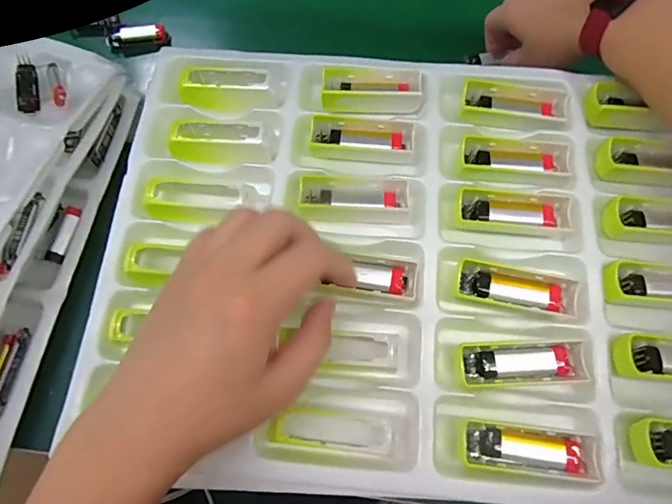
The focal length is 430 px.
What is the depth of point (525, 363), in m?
0.276
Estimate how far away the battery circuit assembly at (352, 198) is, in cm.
31.5
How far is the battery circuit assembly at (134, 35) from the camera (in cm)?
49.2
